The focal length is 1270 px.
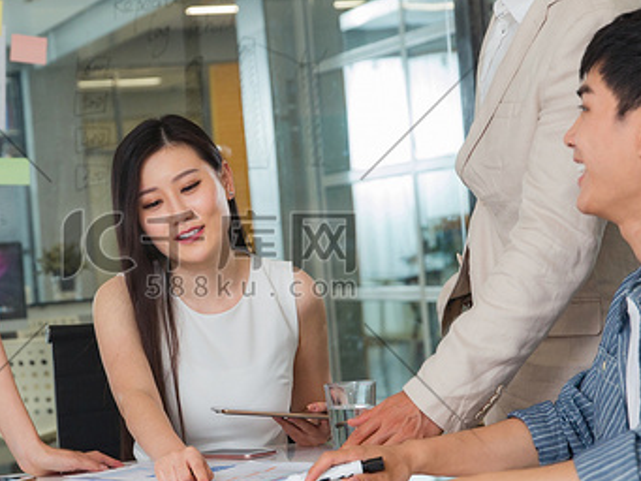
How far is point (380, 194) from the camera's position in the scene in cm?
422

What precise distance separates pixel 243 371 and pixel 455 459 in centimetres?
69

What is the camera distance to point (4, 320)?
376 cm

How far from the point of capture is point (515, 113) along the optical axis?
179 centimetres

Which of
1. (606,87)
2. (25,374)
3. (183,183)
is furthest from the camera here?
(25,374)

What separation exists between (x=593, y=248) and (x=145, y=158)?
83 centimetres

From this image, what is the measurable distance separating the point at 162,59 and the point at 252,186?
0.50 meters

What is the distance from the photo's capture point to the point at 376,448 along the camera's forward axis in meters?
1.48

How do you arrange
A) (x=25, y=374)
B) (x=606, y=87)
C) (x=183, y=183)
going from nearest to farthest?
(x=606, y=87), (x=183, y=183), (x=25, y=374)

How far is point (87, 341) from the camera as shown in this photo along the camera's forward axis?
2475 mm

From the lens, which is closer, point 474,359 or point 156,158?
point 474,359

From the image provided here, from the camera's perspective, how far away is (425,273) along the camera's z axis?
4228 mm

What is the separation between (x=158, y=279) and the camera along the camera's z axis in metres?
2.17

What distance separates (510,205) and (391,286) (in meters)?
2.41

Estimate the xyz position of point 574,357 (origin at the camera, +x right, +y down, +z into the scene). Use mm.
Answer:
(349, 163, 1797)

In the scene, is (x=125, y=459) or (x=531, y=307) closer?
(x=531, y=307)

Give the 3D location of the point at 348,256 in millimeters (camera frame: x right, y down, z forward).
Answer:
(92, 54, 4280)

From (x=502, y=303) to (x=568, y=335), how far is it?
0.69 feet

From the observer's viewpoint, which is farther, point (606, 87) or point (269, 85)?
point (269, 85)

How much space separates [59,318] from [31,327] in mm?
90

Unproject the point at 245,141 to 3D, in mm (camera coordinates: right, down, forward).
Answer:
(-242, -316, 4072)

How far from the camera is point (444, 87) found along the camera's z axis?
4174 mm

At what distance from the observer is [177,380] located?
83.5 inches
